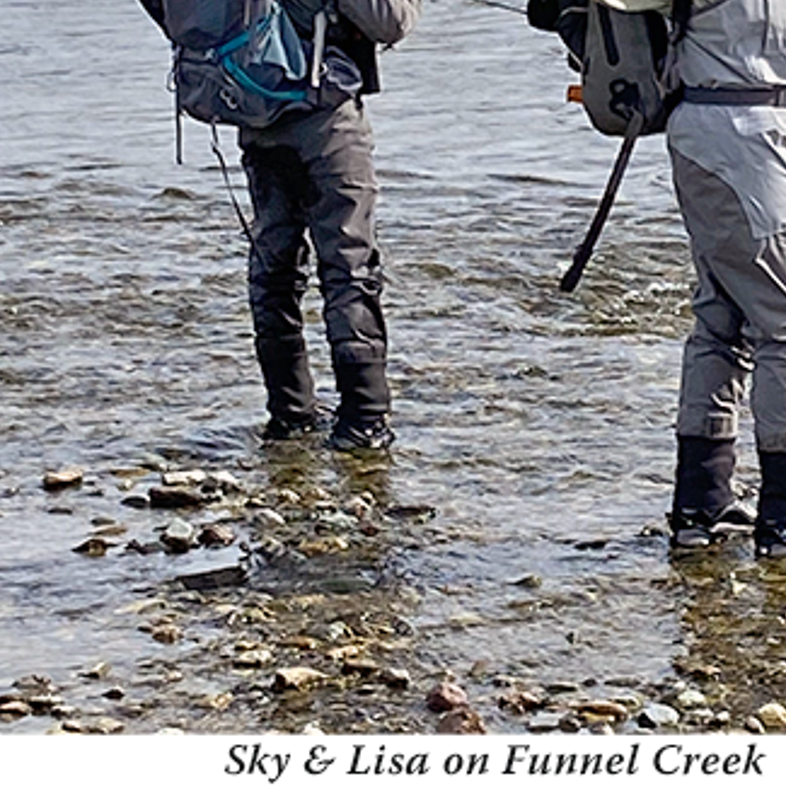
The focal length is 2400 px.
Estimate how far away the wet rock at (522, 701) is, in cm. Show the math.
Edges: (497, 697), (544, 707)
Physical size ~ 11.3 cm
Apparent size = sqrt((544 - 497)**2 + (707 - 697)**2) = 48 px
Distance = focal length * physical size / apparent size = 2400 * 11.3 / 48 = 565.0 cm
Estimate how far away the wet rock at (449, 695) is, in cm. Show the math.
Edges: (426, 698), (467, 698)
Physical size ~ 9.8 cm
Apparent size = 467 - 426 = 41 px
Distance = focal length * physical size / apparent size = 2400 * 9.8 / 41 = 573.7 cm
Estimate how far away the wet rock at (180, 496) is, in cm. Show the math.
Edges: (148, 497), (205, 499)
Physical size ~ 17.6 cm
Apparent size = sqrt((205 - 148)**2 + (499 - 497)**2) = 57 px
Distance = focal length * physical size / apparent size = 2400 * 17.6 / 57 = 741.1 cm
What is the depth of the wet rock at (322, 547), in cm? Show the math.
Edges: (296, 548), (349, 542)
Physical size ~ 15.8 cm
Apparent size = sqrt((349 - 296)**2 + (548 - 542)**2) = 53 px
Distance = focal length * physical size / apparent size = 2400 * 15.8 / 53 = 715.5 cm
